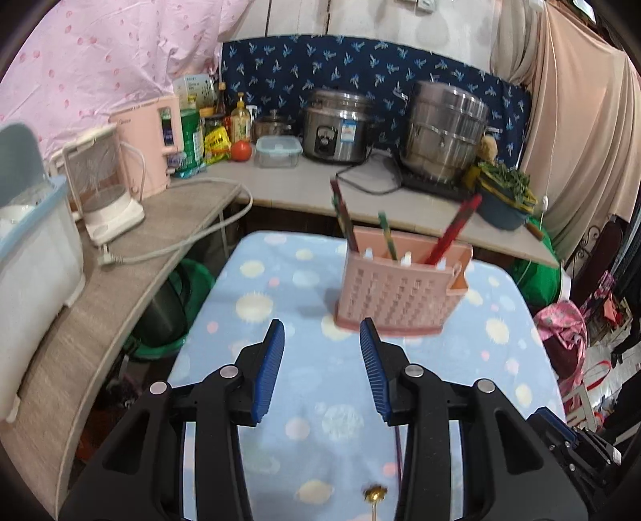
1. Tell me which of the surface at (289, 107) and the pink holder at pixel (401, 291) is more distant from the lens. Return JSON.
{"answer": "surface at (289, 107)"}
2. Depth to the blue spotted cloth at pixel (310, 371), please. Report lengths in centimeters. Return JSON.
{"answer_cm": 31.0}
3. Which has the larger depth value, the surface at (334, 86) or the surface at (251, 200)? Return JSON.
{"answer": "surface at (334, 86)"}
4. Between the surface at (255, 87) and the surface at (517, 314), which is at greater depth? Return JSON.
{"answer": "surface at (255, 87)"}
